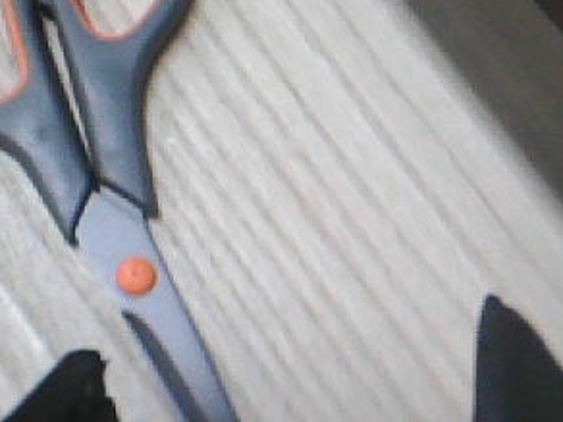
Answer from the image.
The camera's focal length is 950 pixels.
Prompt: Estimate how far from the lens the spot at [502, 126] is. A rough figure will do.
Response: ~26 cm.

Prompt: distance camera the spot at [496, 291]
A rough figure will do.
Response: ~25 cm.

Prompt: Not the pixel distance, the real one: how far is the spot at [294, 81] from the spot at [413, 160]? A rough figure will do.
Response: ~4 cm.

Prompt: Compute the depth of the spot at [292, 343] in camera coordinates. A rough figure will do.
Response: ~24 cm.

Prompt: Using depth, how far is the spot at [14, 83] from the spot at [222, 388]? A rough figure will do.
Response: ~9 cm.

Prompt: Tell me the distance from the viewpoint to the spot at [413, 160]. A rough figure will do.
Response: ~26 cm.

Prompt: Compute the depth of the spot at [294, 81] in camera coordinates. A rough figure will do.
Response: ~26 cm.

